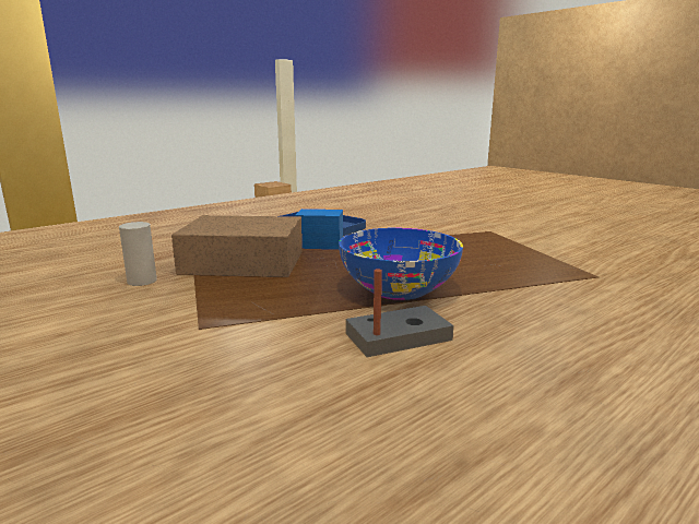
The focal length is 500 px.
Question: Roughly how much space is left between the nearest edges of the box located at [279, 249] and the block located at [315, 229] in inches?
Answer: 0.8

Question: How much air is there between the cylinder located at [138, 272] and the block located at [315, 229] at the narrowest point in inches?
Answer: 7.7

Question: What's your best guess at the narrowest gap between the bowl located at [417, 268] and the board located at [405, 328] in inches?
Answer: 1.0

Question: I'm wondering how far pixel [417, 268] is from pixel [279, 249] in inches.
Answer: 7.1

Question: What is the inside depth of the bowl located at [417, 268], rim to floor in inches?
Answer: 2.0

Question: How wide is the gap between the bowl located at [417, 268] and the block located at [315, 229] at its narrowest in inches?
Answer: 4.0

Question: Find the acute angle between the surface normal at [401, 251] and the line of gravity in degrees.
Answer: 58

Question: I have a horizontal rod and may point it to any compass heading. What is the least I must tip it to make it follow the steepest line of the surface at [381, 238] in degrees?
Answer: 78

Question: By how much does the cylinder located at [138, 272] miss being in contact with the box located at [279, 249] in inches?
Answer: 0.9

